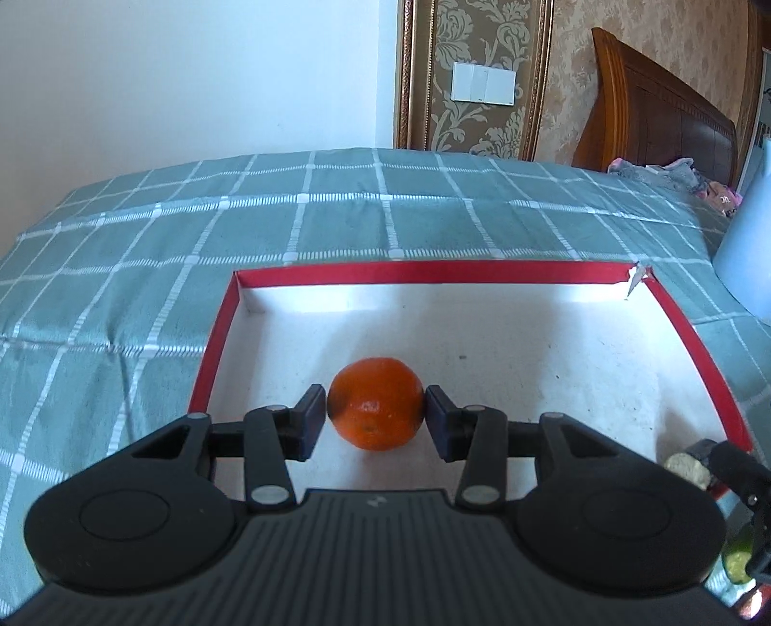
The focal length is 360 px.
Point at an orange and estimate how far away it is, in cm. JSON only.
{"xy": [376, 396], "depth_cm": 13.4}
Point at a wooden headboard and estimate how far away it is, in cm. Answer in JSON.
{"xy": [646, 118], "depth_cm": 80.3}
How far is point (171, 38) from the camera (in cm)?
46.7
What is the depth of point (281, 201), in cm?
37.2
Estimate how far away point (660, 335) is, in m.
0.217
